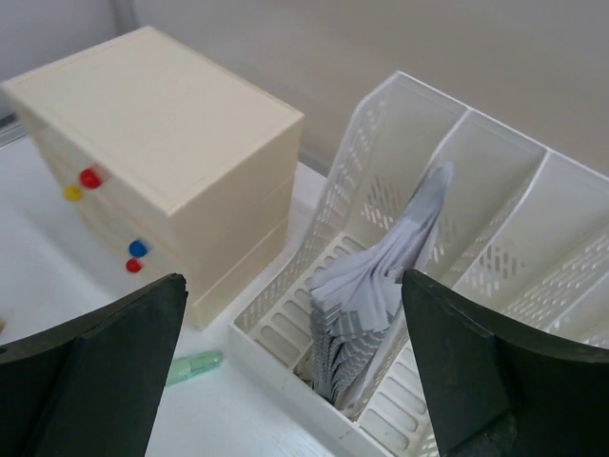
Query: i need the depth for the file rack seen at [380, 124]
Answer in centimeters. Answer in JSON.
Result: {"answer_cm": 40.2}
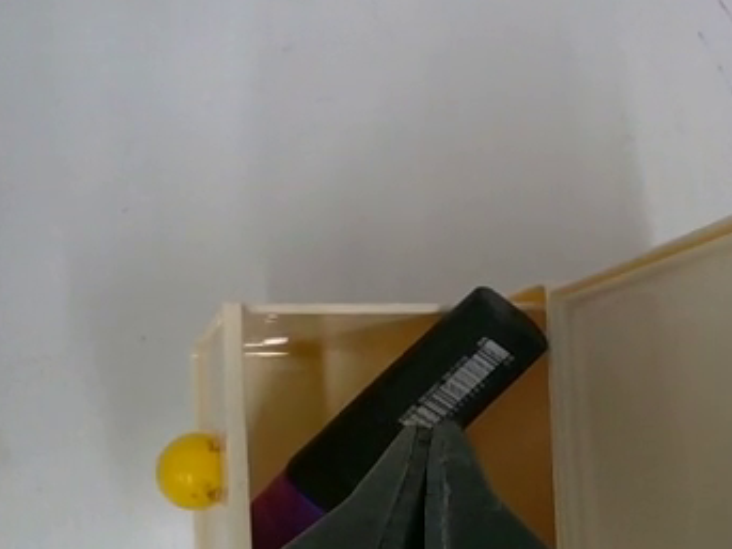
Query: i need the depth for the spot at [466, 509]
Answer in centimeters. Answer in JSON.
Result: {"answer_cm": 9.9}
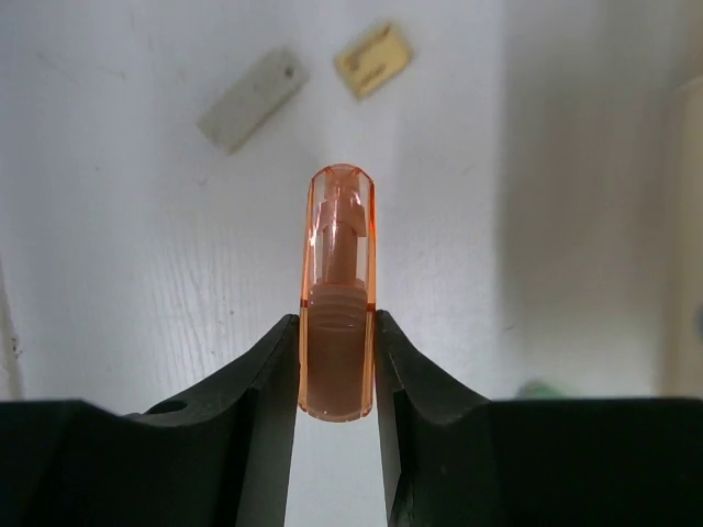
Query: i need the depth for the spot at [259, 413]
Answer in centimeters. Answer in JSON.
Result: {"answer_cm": 7.7}
